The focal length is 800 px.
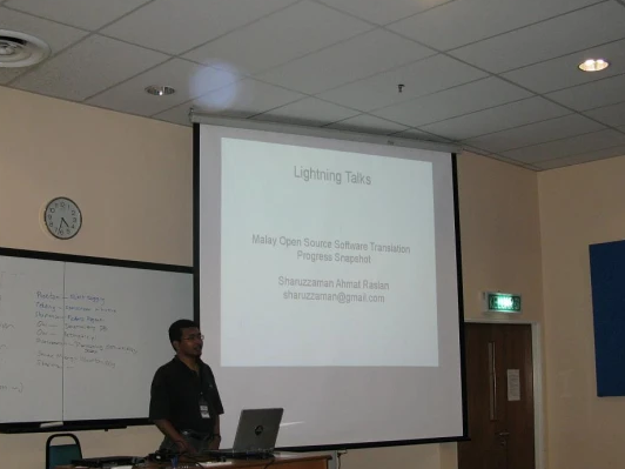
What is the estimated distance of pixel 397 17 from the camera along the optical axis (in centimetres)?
432

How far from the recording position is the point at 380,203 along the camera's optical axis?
5.92 m

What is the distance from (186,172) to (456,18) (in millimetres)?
2431

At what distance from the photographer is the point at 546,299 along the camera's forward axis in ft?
24.8

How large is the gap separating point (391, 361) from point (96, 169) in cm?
245

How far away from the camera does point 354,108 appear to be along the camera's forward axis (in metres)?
5.77

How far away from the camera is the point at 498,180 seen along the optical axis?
7.31 meters

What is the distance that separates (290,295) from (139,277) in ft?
3.39

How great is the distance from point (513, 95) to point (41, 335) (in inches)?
138

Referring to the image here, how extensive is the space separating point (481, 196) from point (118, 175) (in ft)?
10.6

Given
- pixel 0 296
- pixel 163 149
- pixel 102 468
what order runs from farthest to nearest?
pixel 163 149 > pixel 0 296 > pixel 102 468

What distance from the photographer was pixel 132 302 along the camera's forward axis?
5382 millimetres

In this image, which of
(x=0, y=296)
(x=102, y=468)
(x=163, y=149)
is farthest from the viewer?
(x=163, y=149)

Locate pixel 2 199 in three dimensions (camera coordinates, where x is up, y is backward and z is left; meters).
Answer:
(0.22, -5.03, 1.91)

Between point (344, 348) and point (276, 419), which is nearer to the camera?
point (276, 419)

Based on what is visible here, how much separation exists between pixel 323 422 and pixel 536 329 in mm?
2850

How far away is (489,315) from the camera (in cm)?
699

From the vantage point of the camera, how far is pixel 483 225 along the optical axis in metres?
7.12

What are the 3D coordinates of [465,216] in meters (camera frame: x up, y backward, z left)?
(0.15, -6.96, -1.33)

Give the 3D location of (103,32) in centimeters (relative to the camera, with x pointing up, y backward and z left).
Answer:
(109, -442, 113)

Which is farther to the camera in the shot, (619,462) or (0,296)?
(619,462)

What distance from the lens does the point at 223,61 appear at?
15.9ft

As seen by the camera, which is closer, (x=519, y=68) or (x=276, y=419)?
(x=276, y=419)
